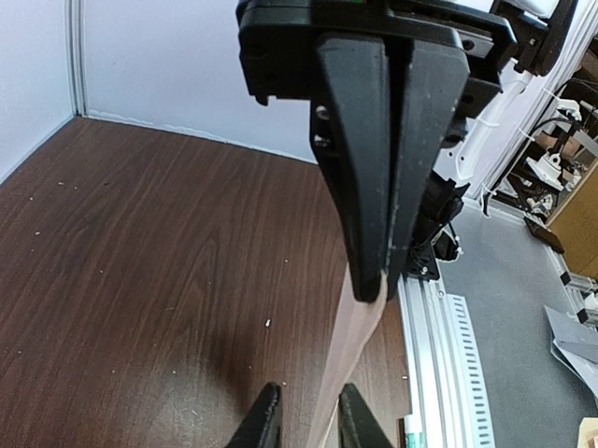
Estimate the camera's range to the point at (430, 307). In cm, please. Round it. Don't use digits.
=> Forty-four centimetres
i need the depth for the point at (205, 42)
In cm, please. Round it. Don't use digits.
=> Fifty centimetres
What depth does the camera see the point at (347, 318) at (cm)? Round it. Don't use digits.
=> Ten centimetres
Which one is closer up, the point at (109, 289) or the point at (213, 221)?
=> The point at (109, 289)
